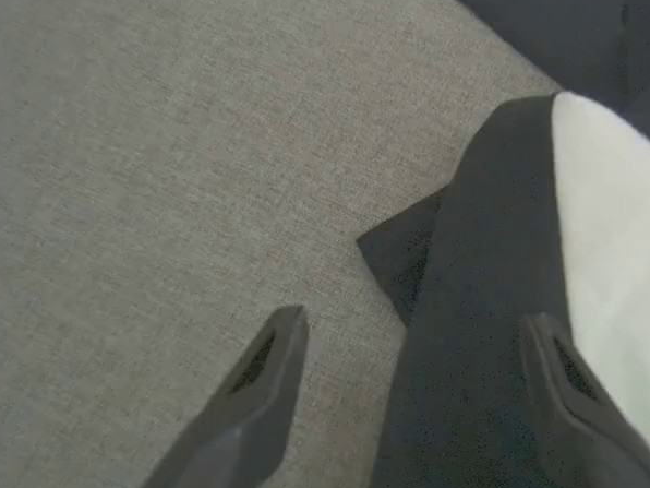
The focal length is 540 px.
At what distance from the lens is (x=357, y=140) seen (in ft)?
0.603

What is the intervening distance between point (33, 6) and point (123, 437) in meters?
0.169

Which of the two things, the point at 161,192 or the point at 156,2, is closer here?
the point at 161,192

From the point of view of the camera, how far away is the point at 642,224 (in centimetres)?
12.9

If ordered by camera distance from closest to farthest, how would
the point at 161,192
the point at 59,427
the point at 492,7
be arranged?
the point at 59,427, the point at 161,192, the point at 492,7

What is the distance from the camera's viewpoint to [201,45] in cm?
20.6

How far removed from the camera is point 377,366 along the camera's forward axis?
150mm

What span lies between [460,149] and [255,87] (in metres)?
0.075

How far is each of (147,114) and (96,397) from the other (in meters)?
0.095

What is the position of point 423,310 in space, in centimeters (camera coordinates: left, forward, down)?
(-2.7, 14.2, 1.8)

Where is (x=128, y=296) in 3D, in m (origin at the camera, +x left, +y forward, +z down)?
(0.057, 0.165, 0.016)

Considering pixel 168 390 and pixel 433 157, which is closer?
pixel 168 390

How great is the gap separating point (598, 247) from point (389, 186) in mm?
70

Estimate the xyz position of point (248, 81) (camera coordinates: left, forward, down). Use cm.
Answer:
(2.6, 19.7, -5.7)

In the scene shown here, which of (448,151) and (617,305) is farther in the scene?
(448,151)

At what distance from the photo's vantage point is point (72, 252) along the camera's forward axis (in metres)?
0.172

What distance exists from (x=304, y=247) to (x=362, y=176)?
31 mm

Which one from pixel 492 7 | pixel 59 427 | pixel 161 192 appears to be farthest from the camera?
pixel 492 7

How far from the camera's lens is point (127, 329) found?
0.526ft

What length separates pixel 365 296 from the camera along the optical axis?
0.159 metres

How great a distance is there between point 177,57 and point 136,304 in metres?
0.094

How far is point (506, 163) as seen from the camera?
0.500ft

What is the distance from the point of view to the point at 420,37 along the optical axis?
204 mm
